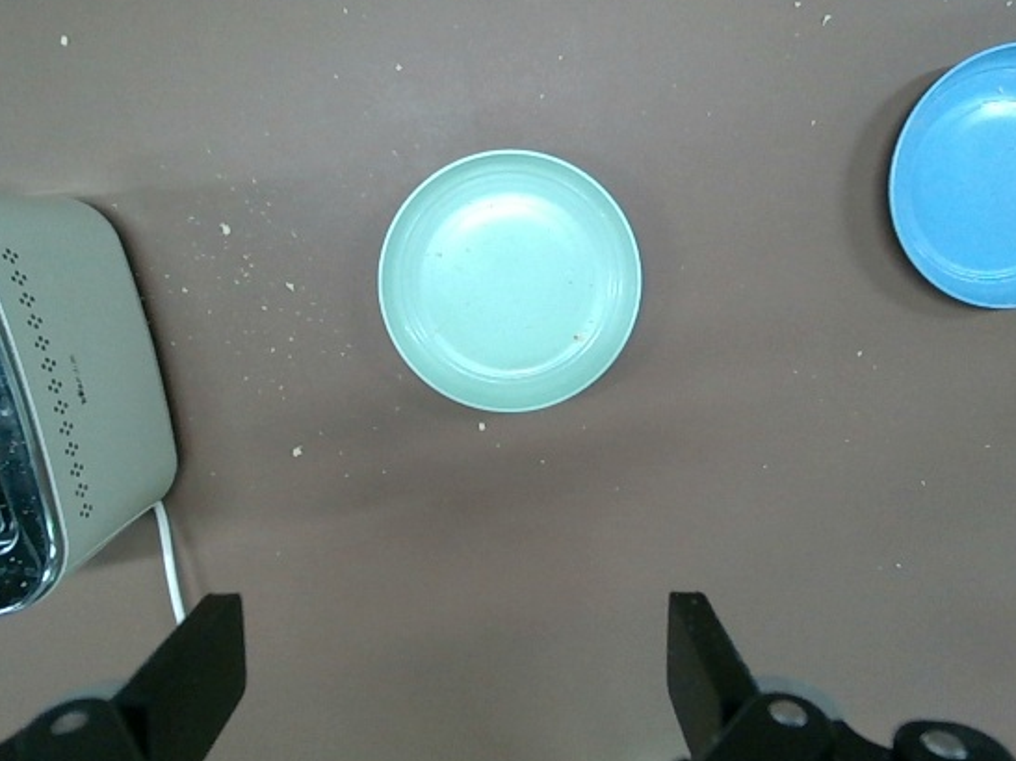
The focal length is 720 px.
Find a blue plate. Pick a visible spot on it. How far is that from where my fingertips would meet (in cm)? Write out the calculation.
Where the fingertips would meet: at (458, 608), depth ≈ 16.4 cm
Blue plate: at (990, 171), depth ≈ 54.8 cm
Forward = object depth - fingertip depth = 54.8 - 16.4 = 38.4 cm
Right of the fingertips ≈ 38.5 cm
Down from the fingertips ≈ -18.9 cm
Total distance = sqrt(forward^2 + right^2 + down^2) = sqrt(38.4^2 + 38.5^2 + (-18.9)^2) = 57.6 cm
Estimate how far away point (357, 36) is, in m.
0.531
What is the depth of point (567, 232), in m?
0.552
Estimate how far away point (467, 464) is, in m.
0.586
